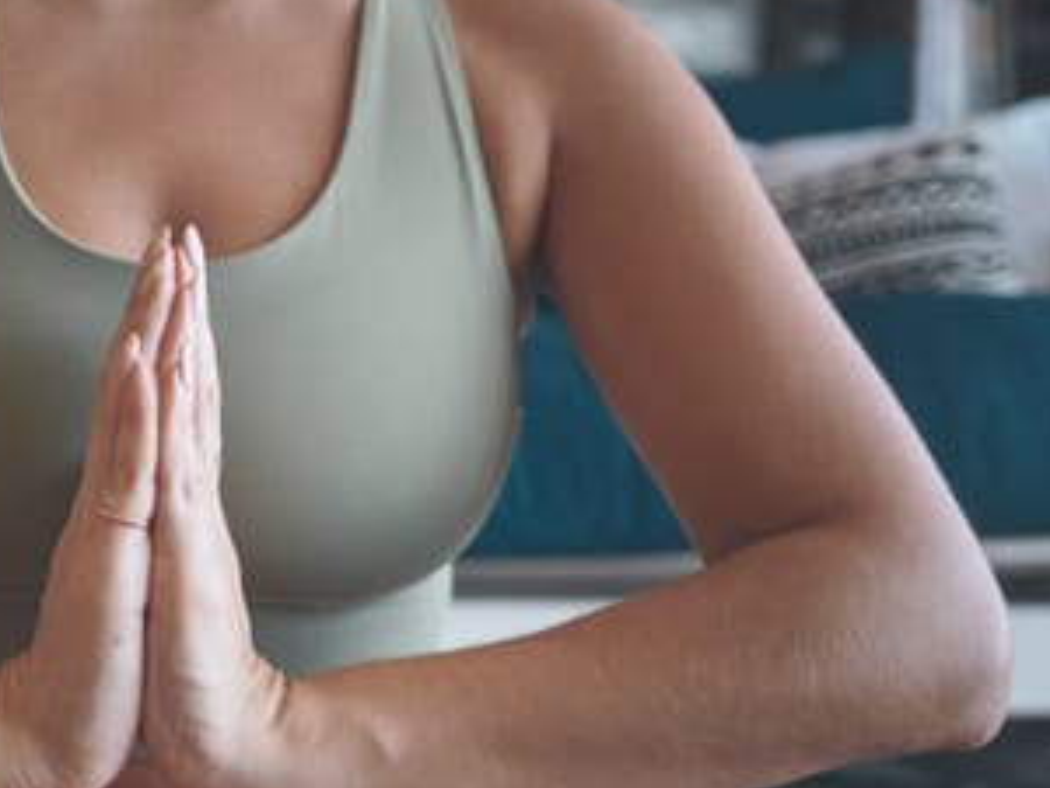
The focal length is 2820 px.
Prompt: I need the actual distance from the pillow @ (897, 215) to the point at (201, 702), not the on-screen one. [cm] Just the number.
Response: 150.8

Prompt: Looking at this photo, what's the depth of the pillow @ (897, 215), in cm? Just the number.
Response: 239.6

Prompt: what is distance of the point at (698, 607) to the camera
[cm] Just the number.
Response: 111.5

Prompt: The point at (201, 702) is how far from the camera, in cm? Just the number.
Response: 106.0

Prompt: In the actual world, the point at (694, 404) is how far from the point at (698, 607), in cm? Just the number.
Response: 10.5

Prompt: Depth reading at the point at (694, 404), in cm? Just the number.
Response: 117.9

Prompt: How far back from the lens is the point at (43, 401), in cm? Just the number.
Response: 119.2

